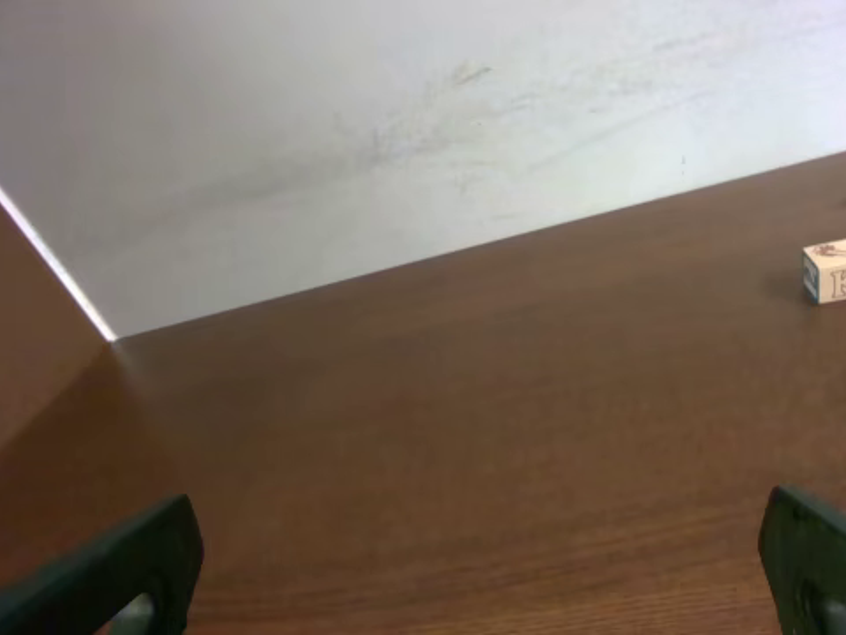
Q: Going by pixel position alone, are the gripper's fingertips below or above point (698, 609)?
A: above
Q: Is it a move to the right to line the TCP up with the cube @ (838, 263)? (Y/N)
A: Y
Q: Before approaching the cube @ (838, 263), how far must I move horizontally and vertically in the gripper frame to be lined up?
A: 22.7 cm right, 5.6 cm down
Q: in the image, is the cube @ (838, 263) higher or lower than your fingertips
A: higher
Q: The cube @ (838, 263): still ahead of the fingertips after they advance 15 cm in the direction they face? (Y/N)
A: Y
